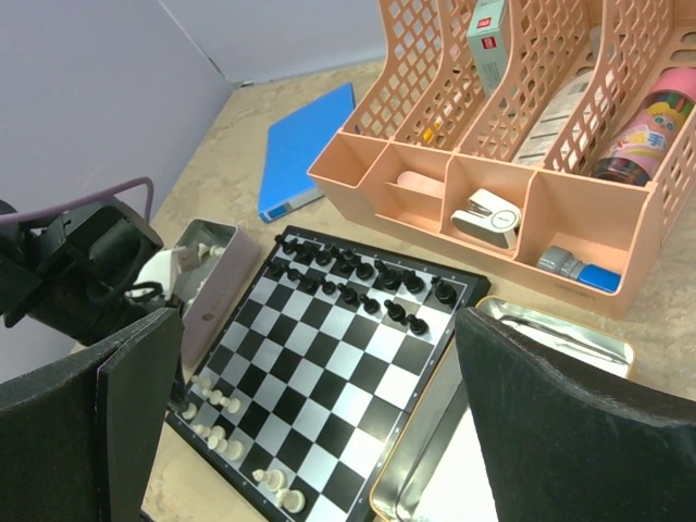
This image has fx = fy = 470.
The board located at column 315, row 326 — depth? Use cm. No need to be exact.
50 cm
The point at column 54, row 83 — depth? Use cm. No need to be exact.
72 cm
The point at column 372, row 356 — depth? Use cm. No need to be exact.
45 cm
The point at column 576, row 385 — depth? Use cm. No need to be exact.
9 cm
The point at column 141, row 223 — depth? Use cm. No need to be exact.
39 cm
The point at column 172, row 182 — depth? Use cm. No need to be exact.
91 cm
